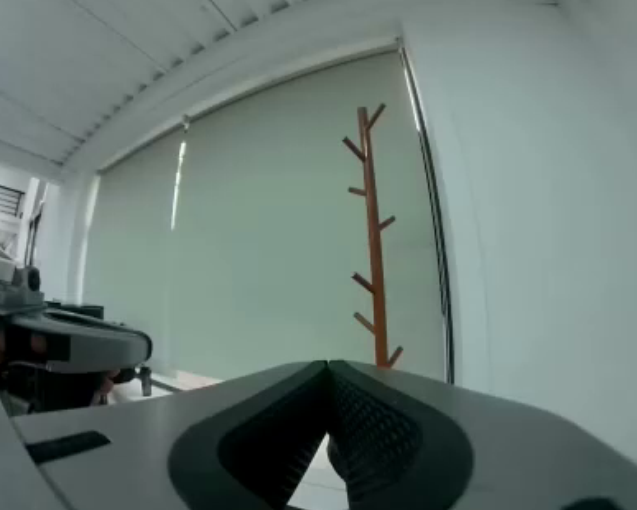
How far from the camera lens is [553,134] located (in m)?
0.70

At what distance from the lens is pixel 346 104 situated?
133.9cm

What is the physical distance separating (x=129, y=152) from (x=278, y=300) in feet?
8.21

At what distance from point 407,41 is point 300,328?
1629mm

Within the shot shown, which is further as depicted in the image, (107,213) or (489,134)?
(107,213)

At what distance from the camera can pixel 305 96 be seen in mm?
1466

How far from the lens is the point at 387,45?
1225 millimetres

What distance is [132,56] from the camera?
145.3 cm

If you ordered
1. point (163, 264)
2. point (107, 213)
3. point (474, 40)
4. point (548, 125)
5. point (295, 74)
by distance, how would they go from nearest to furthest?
1. point (548, 125)
2. point (474, 40)
3. point (295, 74)
4. point (163, 264)
5. point (107, 213)

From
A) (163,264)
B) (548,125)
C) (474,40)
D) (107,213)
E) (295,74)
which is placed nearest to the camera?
(548,125)

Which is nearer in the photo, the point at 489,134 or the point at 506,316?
the point at 506,316

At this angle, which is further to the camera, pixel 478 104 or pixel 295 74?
pixel 295 74

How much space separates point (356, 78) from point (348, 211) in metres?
0.90

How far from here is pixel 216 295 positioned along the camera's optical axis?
149.0 cm

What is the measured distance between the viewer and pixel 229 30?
4.621 feet

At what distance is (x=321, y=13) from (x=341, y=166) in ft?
3.56

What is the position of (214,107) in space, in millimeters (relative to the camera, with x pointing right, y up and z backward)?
(-876, 1197, -1790)

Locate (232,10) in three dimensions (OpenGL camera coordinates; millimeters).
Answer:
(-633, 1675, -1238)

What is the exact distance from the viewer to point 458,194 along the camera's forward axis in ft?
2.73

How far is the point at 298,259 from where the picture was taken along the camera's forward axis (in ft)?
4.29

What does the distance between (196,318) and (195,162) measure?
3.843 ft

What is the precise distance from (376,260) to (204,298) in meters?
1.26

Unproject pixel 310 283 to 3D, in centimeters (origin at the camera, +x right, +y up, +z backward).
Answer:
(-4.2, -14.7, -126.5)
